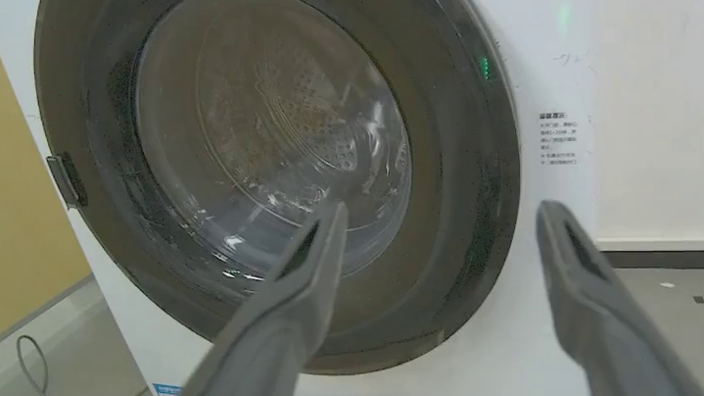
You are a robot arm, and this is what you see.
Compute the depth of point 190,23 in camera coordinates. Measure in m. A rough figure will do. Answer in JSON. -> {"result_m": 0.48}
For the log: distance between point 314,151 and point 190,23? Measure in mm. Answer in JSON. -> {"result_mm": 169}
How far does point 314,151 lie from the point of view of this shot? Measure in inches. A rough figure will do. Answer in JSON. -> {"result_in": 21}
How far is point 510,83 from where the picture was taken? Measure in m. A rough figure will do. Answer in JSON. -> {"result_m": 0.36}
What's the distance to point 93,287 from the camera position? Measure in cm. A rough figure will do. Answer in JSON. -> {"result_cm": 130}
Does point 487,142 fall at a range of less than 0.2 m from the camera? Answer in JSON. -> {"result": false}
